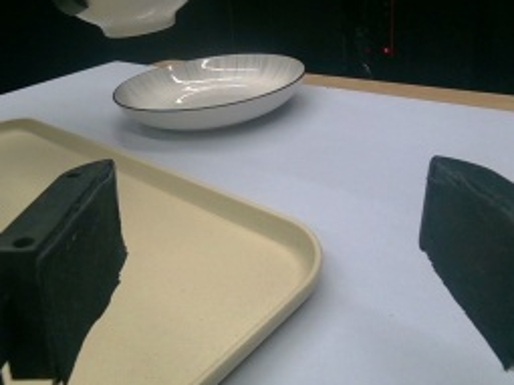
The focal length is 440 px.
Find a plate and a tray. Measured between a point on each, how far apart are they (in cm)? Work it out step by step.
Plate: pixel (210, 91), depth ≈ 46.6 cm
Tray: pixel (250, 248), depth ≈ 21.5 cm
Offset across the image ≈ 11.9 cm
Depth offset = 46.6 - 21.5 = 25.1 cm
Total distance = sqrt(offset across the image^2 + depth offset^2) = sqrt(11.9^2 + 25.1^2) = 27.8 cm
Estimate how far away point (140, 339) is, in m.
0.172
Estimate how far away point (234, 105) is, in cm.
33.4
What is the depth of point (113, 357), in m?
0.165
